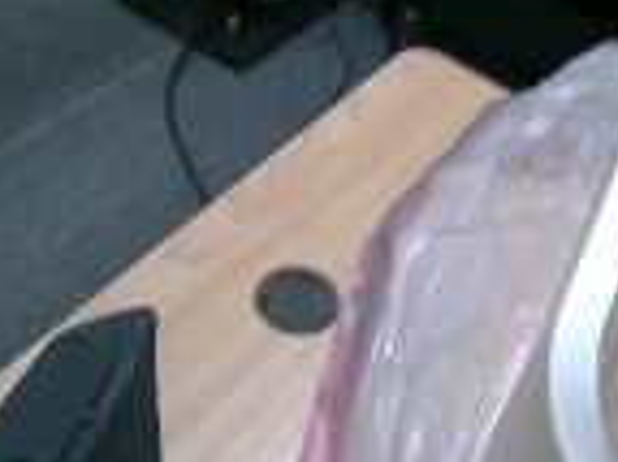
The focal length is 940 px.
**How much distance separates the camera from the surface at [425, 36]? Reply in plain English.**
It's roughly 1.795m from the lens.

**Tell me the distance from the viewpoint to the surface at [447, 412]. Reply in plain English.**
0.157m, roughly.

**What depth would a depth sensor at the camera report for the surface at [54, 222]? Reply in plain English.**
Around 1.429m.

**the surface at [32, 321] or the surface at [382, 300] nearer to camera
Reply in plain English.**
The surface at [382, 300] is closest.

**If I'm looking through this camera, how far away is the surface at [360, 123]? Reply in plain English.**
Approximately 0.647m.

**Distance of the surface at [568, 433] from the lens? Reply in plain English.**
About 0.089m.

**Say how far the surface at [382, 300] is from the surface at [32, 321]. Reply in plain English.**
Approximately 1.190m.

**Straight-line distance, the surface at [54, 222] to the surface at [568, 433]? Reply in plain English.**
Looks like 1.401m.

